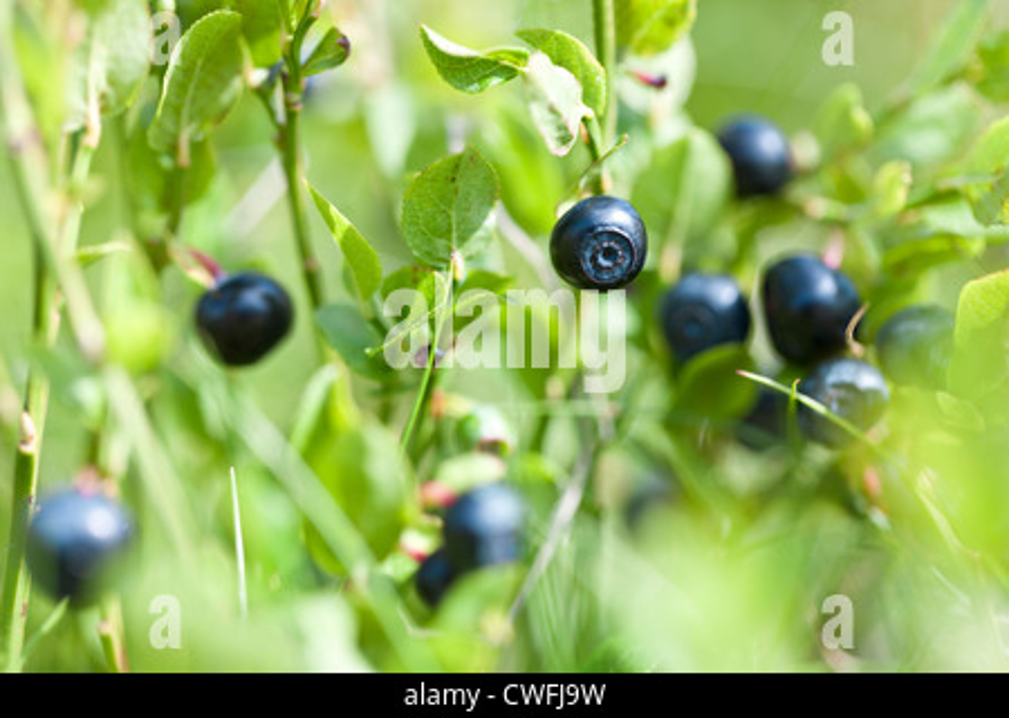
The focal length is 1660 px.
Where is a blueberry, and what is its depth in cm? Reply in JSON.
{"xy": [77, 546], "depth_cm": 11.9}
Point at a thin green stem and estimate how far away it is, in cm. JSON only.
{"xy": [297, 162], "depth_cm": 13.4}
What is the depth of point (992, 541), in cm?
13.0
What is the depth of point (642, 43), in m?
0.136
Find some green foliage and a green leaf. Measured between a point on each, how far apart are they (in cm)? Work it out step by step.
Green foliage: at (198, 84), depth ~ 12.9 cm
Green leaf: at (364, 488), depth ~ 13.5 cm
Gap in the image plane ~ 3.4 cm
Depth gap = 13.5 - 12.9 = 0.6 cm
Straight-line distance = sqrt(gap in the image plane**2 + depth gap**2) = sqrt(3.4**2 + 0.6**2) = 3.5 cm
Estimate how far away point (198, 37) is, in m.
0.124
